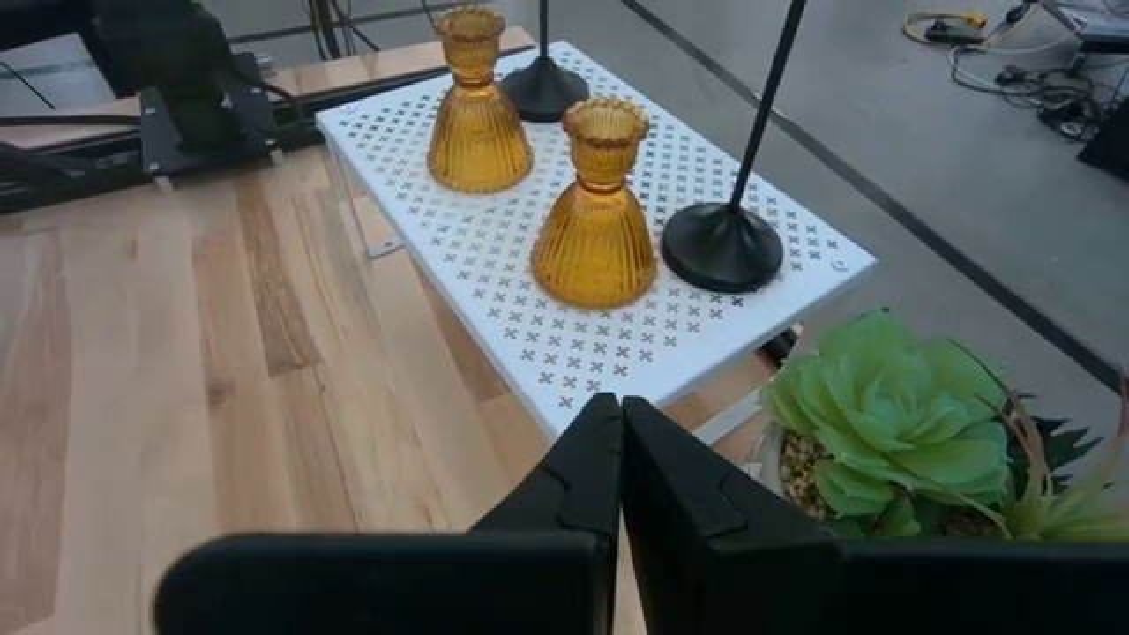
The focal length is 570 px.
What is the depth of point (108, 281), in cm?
48.3
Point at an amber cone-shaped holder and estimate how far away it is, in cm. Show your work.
Position in the image: (593, 253)
Opposite edges: (593, 99), (593, 307)
Size in pixels = 307 − 99 = 208 px
Real size ≈ 10.1 cm
Depth = focal length × real size / size in pixels = 570 × 10.1 / 208 = 27.7 cm
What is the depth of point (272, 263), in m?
0.503
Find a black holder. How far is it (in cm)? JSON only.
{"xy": [724, 247], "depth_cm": 30.9}
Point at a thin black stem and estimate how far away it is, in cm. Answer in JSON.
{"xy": [785, 43], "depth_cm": 23.7}
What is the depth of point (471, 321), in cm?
29.2
